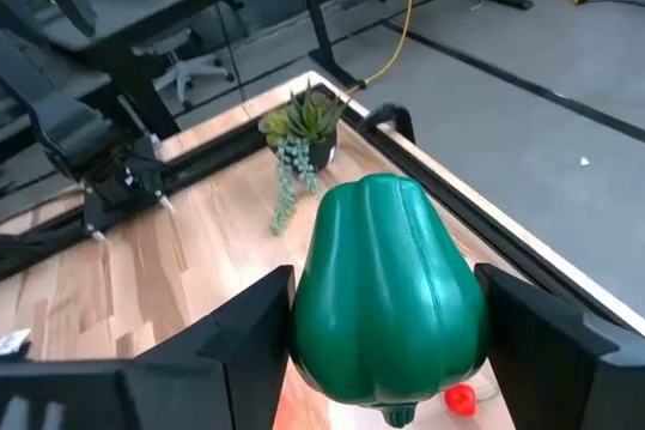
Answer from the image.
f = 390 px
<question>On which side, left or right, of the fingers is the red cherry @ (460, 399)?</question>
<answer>right</answer>
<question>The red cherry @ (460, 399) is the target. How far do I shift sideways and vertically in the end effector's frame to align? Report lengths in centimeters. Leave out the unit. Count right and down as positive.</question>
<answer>[7.5, 19.0]</answer>
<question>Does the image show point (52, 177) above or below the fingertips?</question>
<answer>Above.</answer>
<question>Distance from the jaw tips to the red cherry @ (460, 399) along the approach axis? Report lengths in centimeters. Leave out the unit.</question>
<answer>14.2</answer>
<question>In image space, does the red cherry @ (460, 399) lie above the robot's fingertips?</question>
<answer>No.</answer>
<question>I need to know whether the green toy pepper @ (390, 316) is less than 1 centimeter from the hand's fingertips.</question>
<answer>No.</answer>
